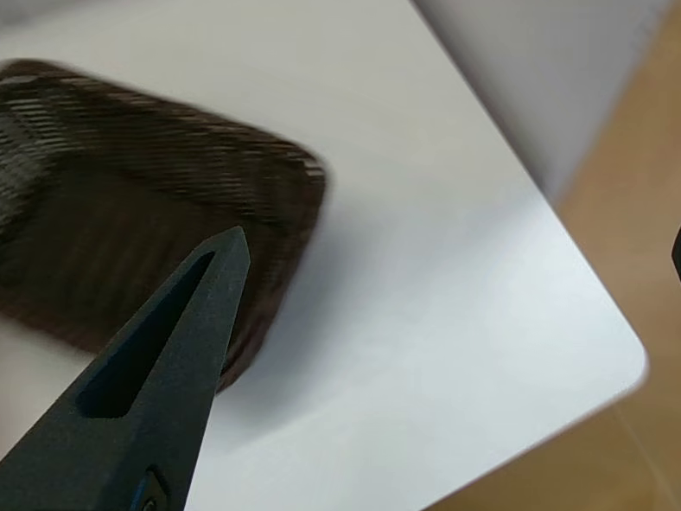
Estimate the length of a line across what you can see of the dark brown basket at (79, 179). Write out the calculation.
Actual size ≈ 18.9 cm
Edges: (49, 332), (145, 94)
Apparent size = √((145 - 49)² + (332 - 94)²) = 257 px
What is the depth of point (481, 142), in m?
0.543
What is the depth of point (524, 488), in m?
1.001
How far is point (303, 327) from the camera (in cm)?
46.8
